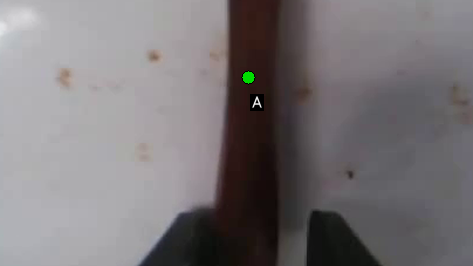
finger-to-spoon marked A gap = 40 mm
